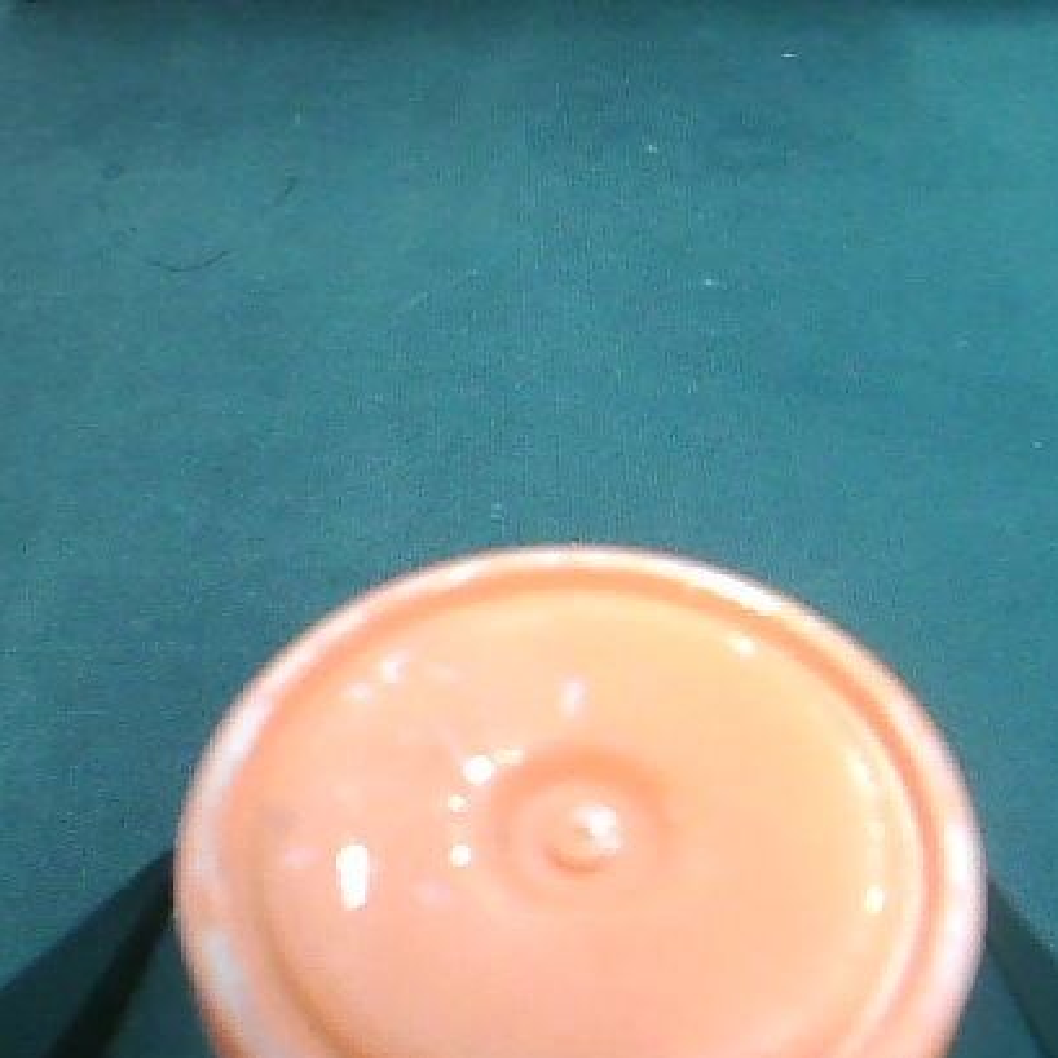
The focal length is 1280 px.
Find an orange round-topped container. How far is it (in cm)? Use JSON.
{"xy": [583, 860], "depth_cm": 7.8}
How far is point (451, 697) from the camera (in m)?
0.085
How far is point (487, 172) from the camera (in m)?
0.675
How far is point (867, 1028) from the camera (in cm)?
7.0
